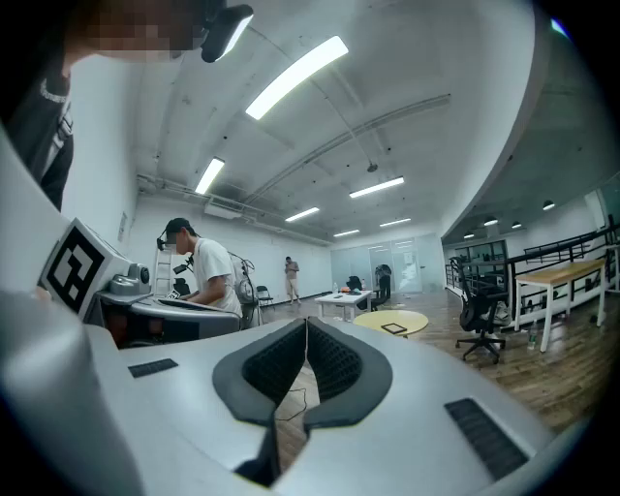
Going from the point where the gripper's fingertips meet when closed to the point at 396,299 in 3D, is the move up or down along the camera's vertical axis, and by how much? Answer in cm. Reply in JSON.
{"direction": "down", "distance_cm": 189.7}

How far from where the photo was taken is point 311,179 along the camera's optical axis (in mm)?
3930

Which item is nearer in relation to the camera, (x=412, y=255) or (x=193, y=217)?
(x=193, y=217)

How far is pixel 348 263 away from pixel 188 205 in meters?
7.127

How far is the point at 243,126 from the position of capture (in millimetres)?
1902

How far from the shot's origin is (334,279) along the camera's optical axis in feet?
25.464

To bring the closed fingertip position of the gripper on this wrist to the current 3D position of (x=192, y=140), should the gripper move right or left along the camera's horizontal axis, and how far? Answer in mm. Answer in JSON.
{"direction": "left", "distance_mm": 2041}

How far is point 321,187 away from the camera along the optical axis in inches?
169.68

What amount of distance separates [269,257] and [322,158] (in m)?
3.735

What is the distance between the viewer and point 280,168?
3039mm

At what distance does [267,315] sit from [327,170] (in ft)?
14.044

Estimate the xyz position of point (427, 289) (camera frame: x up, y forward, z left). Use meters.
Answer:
(-1.815, 4.925, -4.974)

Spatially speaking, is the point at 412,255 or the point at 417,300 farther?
the point at 412,255

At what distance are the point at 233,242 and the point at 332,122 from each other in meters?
4.105

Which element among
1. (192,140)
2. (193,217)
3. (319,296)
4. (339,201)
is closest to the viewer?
(192,140)

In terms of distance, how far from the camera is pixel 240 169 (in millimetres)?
2920

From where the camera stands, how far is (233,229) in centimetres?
442.0

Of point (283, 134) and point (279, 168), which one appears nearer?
point (283, 134)

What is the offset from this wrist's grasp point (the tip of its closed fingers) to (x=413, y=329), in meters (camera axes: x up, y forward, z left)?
(-0.514, 0.669, -0.716)

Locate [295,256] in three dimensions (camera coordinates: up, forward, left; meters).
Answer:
(-0.477, 6.349, 0.496)

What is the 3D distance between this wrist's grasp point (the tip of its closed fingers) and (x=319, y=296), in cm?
718.4

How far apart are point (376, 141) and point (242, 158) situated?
279.5 cm

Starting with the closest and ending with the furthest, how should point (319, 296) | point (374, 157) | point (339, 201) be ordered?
point (374, 157) < point (339, 201) < point (319, 296)

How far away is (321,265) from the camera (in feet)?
24.837

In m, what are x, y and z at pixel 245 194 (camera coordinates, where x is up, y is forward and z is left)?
(1.476, 3.924, 1.780)

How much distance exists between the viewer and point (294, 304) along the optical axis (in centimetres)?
527.9

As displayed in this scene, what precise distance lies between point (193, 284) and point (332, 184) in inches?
188.59
